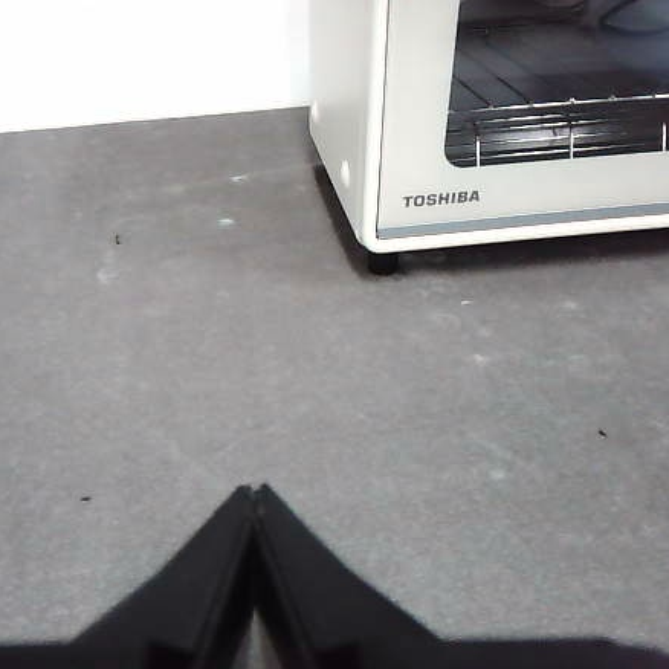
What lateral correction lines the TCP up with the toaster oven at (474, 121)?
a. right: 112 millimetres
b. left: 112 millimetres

a

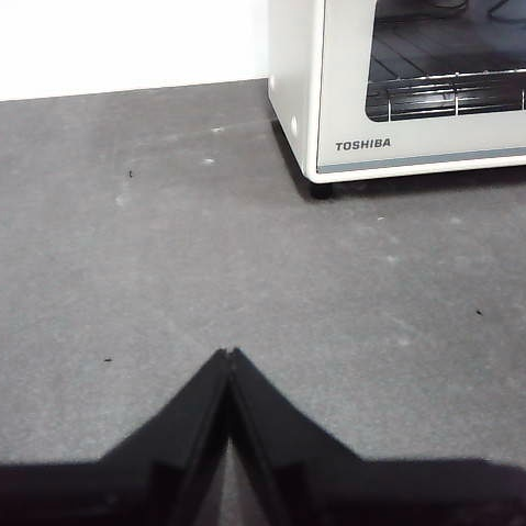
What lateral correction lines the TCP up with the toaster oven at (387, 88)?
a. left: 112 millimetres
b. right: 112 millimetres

b

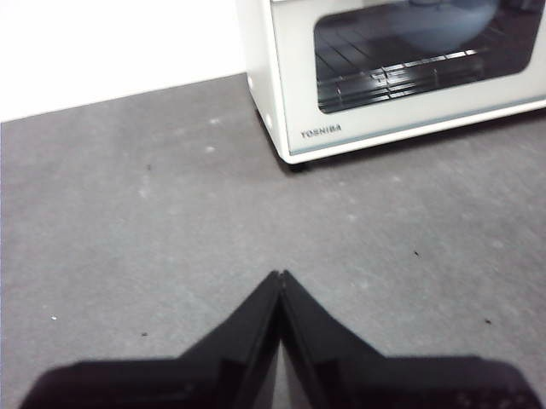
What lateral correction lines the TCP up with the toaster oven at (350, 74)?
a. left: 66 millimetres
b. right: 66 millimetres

b

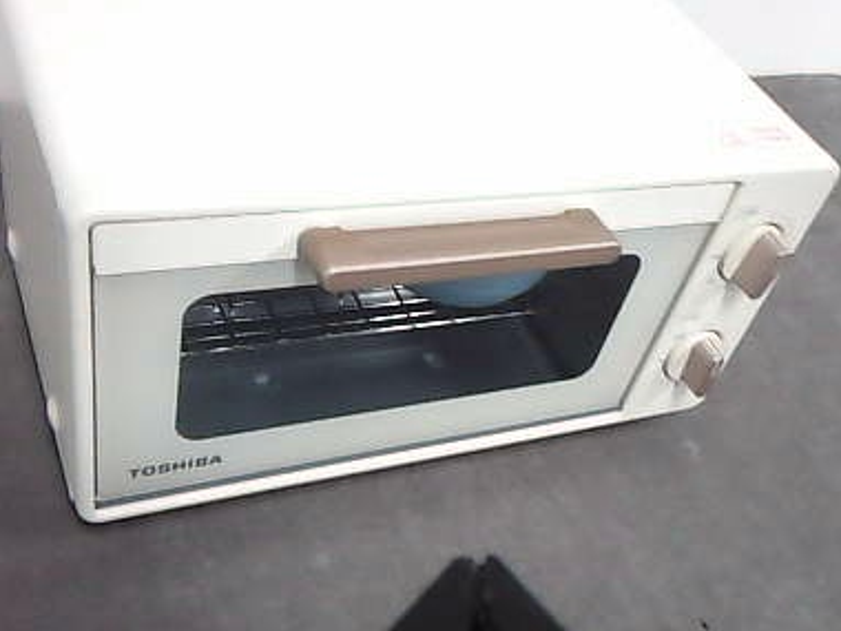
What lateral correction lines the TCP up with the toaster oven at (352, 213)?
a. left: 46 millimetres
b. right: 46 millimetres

a

